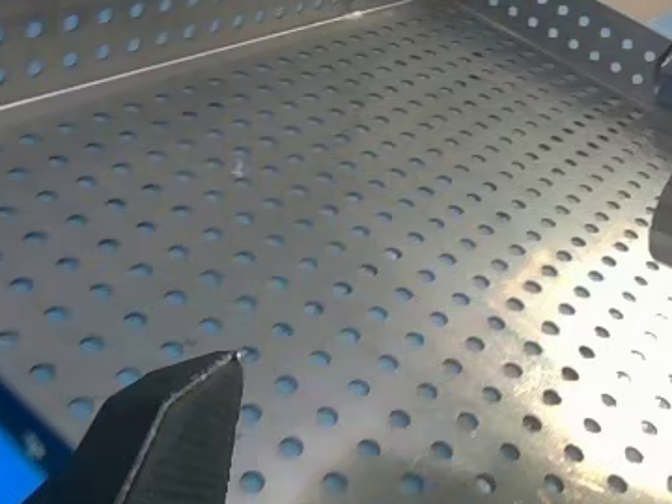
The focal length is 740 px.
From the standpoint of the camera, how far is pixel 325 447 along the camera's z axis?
0.609ft

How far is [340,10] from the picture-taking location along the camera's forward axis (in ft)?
1.337

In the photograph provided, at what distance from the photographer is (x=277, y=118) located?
30.8cm

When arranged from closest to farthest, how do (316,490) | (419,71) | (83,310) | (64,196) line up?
(316,490)
(83,310)
(64,196)
(419,71)

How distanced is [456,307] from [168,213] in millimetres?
99

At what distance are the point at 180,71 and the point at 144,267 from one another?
0.127 meters

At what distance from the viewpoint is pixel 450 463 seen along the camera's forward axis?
19.1 centimetres

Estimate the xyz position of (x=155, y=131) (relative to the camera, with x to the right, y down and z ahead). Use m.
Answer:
(-0.067, -0.044, 0.280)

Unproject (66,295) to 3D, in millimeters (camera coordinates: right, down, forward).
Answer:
(-74, 13, 206)

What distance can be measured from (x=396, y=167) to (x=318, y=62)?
0.088 m

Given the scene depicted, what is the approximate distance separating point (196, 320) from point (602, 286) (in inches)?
6.06

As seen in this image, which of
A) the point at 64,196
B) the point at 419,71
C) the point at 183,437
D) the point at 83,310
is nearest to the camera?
the point at 183,437

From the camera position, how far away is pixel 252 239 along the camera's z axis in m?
0.242

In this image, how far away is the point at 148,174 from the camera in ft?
0.844

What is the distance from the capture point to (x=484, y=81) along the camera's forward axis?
15.44 inches

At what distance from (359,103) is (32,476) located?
259 millimetres

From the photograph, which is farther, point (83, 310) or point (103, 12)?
point (103, 12)

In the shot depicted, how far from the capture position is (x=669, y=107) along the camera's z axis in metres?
0.149

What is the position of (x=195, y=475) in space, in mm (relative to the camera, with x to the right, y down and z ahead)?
(-16, 26, 83)

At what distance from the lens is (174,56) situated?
0.325 m

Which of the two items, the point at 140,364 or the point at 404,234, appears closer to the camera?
the point at 140,364

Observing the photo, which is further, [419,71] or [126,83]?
[419,71]
